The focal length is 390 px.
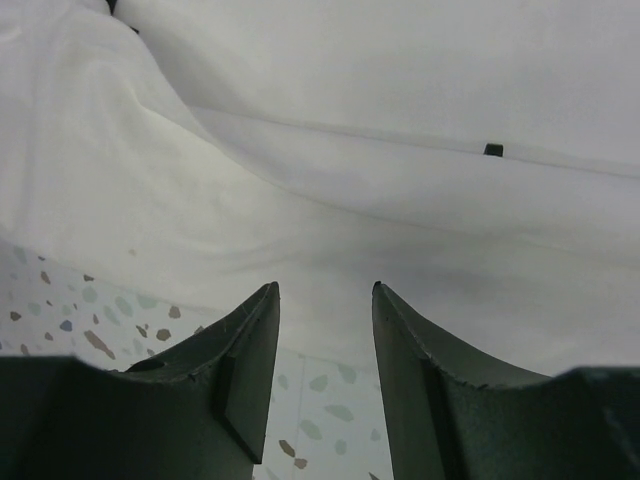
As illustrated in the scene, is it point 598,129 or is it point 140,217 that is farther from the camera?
point 140,217

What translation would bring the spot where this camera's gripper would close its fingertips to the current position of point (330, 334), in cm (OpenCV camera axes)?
(0.3, 2.9, 6.0)

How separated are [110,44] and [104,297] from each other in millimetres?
161

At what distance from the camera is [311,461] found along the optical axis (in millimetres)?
245

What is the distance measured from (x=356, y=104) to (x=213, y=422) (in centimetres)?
14.0

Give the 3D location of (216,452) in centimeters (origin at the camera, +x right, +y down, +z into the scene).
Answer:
(-2.0, 3.7, 6.9)

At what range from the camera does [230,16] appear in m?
0.18

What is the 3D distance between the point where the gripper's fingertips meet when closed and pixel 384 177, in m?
0.06

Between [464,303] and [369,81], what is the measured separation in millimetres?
106

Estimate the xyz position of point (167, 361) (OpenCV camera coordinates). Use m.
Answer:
(-0.031, 0.023, 0.076)

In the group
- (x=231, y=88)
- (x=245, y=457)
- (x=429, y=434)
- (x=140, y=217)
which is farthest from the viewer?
(x=140, y=217)

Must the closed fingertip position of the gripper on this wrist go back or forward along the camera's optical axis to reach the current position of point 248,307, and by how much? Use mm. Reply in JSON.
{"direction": "back", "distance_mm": 34}

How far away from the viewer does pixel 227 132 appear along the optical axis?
7.69 inches

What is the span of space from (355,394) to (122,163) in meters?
0.19

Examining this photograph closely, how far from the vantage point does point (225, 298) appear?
0.752 ft

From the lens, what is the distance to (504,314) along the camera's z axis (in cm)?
17.3

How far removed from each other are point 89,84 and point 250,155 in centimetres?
10.8

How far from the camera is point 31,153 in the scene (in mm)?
252

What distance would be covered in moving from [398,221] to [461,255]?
3.1cm

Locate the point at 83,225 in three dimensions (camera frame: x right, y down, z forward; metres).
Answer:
(-0.160, -0.014, 0.255)

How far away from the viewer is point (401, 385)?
0.297ft

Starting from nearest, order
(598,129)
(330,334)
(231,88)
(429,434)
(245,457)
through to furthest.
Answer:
(429,434) → (245,457) → (598,129) → (231,88) → (330,334)

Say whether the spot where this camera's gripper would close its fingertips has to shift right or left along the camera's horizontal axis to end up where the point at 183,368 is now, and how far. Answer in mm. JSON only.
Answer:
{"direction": "left", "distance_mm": 25}

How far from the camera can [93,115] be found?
22.3 cm

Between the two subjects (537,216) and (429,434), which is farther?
(537,216)

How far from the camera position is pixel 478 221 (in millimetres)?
165

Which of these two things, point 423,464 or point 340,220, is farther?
point 340,220
